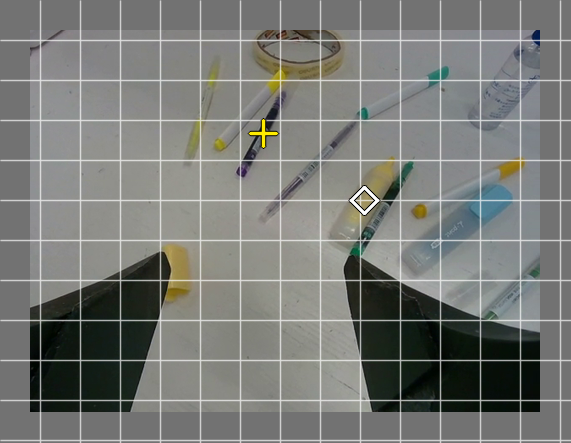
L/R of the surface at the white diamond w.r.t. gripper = right
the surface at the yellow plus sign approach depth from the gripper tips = 0.203 meters
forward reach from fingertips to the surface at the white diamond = 0.122 meters
